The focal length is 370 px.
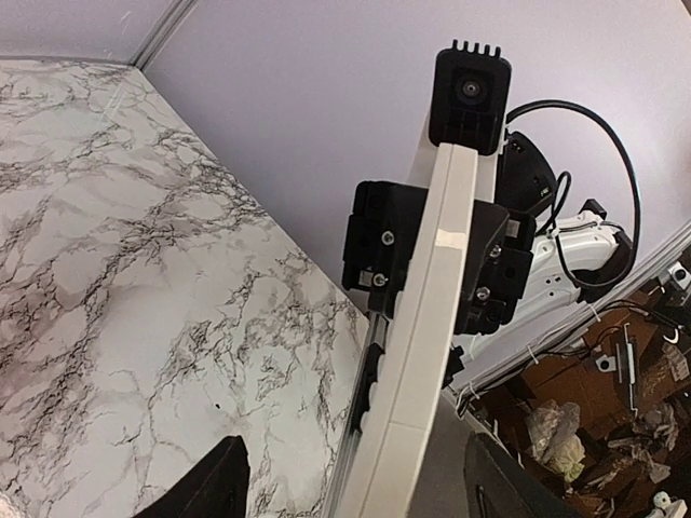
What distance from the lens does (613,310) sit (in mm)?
625

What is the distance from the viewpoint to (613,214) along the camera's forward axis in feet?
1.87

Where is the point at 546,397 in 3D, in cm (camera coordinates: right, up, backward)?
(128.4, -86.4, -207.1)

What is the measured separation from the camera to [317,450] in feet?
1.24

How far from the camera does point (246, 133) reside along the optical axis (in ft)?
2.12

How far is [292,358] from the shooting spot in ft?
1.47

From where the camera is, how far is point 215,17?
0.57m

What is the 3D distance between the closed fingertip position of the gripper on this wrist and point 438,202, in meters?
0.08

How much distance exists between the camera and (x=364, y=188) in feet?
0.63

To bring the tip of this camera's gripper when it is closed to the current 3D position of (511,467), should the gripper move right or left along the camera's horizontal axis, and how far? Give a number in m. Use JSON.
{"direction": "right", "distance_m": 0.036}

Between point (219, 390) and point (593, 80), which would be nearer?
point (219, 390)

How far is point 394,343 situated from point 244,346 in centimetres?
34.7

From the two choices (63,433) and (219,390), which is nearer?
(63,433)

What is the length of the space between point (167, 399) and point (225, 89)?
1.903 ft

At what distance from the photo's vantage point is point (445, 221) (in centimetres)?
10.5

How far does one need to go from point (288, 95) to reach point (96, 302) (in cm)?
49.4

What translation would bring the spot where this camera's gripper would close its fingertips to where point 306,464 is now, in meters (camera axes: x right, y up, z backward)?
(-0.051, -0.158, -0.256)

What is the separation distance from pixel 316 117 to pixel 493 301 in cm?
53.7

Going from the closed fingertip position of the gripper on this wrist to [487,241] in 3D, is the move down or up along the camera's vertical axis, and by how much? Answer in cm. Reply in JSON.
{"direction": "up", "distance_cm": 6.3}

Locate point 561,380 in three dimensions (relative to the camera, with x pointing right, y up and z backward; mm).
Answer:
(1359, -737, -2022)

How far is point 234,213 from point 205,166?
10.4 centimetres

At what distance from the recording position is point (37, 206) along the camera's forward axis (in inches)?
10.42

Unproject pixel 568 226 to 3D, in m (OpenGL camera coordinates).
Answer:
(0.250, 0.047, -0.370)

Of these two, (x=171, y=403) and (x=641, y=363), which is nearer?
(x=171, y=403)

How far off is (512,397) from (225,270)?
218.4cm

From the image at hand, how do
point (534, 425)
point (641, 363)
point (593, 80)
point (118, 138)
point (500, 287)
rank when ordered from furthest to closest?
point (641, 363) > point (534, 425) > point (593, 80) > point (118, 138) > point (500, 287)

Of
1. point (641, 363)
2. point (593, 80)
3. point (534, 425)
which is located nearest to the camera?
point (593, 80)
